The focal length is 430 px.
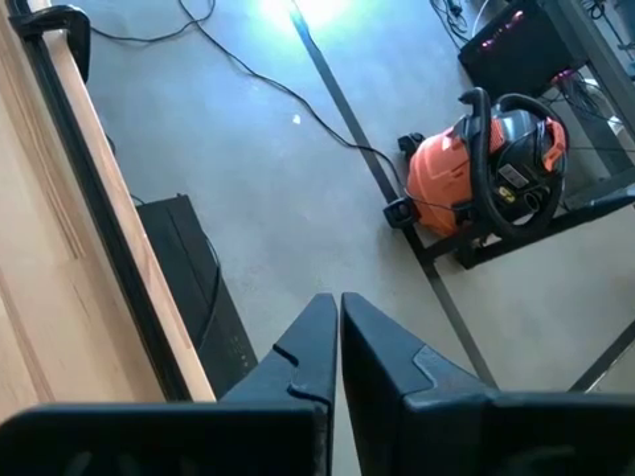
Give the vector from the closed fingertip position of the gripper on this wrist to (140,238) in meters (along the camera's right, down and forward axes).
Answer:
(-0.192, -0.018, 0.334)

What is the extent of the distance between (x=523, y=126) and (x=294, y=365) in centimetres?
169.0

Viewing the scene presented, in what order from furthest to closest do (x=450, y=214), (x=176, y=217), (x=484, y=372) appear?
(x=484, y=372) → (x=450, y=214) → (x=176, y=217)

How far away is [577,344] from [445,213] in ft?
3.80

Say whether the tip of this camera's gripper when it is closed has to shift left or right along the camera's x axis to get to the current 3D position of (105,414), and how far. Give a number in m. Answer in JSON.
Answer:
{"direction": "left", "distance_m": 0.023}

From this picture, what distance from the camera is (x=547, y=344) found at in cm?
209.2

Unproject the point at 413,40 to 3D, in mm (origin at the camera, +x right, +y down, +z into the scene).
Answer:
(540, -1119, 2441)

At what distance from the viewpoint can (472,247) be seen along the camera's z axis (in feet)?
6.14

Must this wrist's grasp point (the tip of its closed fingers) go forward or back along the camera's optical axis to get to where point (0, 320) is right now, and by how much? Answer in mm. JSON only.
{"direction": "forward", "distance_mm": 255}

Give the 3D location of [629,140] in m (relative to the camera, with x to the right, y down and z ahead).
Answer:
(1.801, -0.563, 2.541)

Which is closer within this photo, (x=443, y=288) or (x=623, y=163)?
(x=443, y=288)

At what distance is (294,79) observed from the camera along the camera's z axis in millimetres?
1870

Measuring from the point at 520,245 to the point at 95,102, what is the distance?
1619 mm

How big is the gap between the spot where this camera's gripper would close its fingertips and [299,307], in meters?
1.40

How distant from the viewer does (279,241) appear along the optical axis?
1541 millimetres

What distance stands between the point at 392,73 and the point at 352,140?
0.58 meters

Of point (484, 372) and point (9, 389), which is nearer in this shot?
point (9, 389)

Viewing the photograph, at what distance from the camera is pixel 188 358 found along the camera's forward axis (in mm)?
424

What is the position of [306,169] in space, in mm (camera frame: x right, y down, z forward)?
(-46, -273, 1722)

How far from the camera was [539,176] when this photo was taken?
1.51m

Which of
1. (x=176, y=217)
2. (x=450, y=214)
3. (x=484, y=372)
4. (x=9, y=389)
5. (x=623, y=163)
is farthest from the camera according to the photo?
(x=623, y=163)

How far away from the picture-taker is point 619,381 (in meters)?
2.28

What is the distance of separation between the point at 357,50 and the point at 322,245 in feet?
3.69

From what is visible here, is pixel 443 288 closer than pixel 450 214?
No

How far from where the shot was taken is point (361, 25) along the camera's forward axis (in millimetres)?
2252

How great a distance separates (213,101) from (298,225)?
57.6cm

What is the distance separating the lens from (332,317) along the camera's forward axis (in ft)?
0.29
